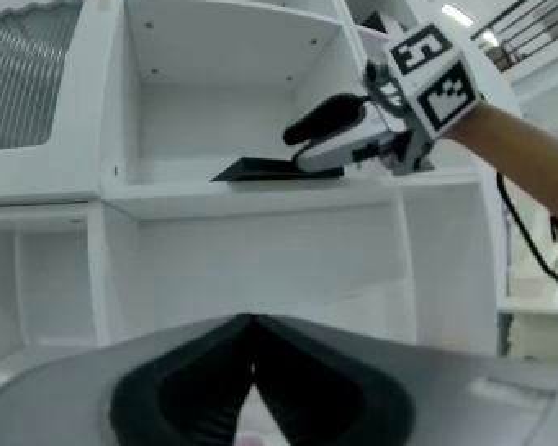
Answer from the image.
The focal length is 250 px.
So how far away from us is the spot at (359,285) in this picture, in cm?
Somewhere near 62.9 centimeters.
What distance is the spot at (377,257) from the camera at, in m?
Looks like 0.661 meters.
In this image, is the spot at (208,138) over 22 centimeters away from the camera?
yes
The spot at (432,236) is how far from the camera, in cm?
Approximately 64.6 centimeters.
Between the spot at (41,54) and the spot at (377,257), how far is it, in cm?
Close to 80.4 centimeters.
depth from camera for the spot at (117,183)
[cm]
Around 28.0 centimeters.
